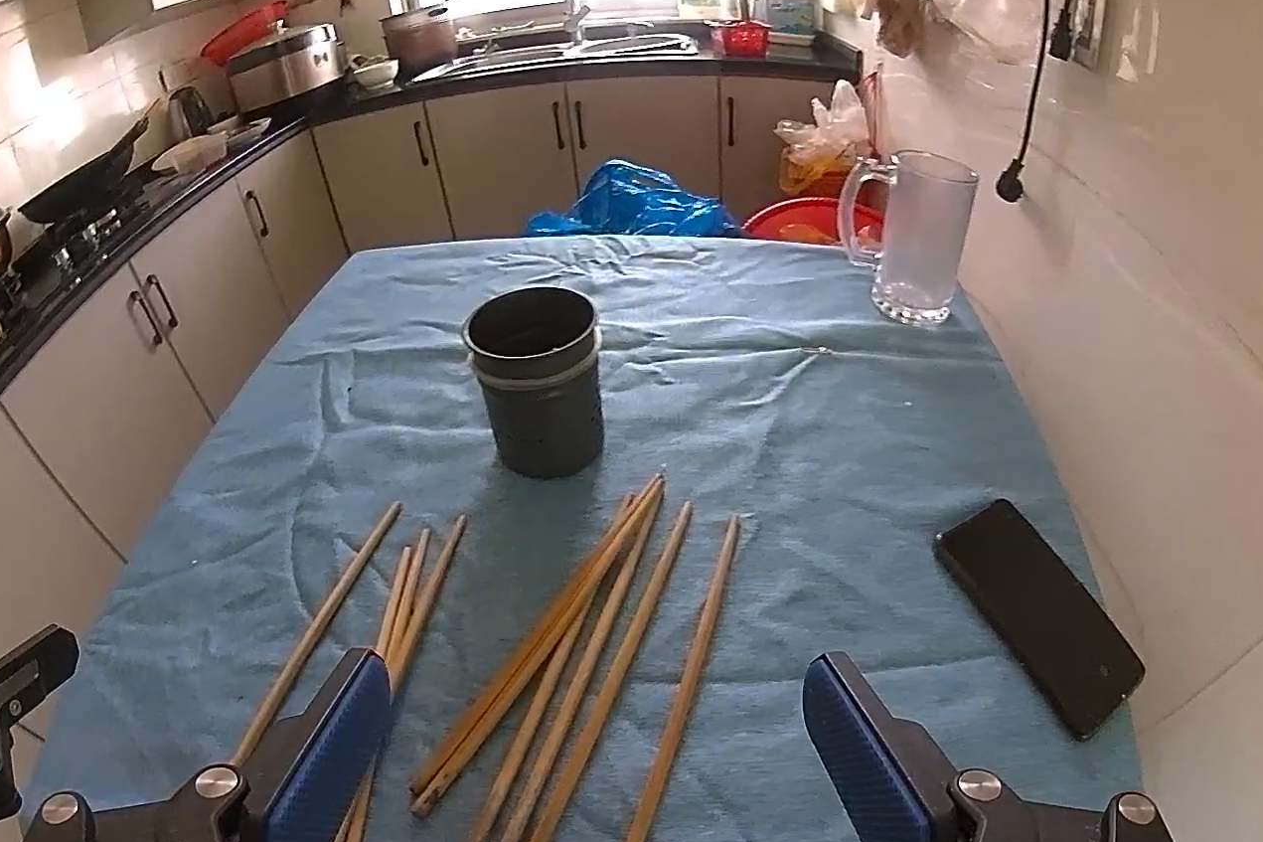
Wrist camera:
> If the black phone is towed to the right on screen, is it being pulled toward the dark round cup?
No.
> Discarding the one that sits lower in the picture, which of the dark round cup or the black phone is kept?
The dark round cup.
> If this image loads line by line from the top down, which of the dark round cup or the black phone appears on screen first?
The dark round cup.
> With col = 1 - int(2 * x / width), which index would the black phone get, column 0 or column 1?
Column 0.
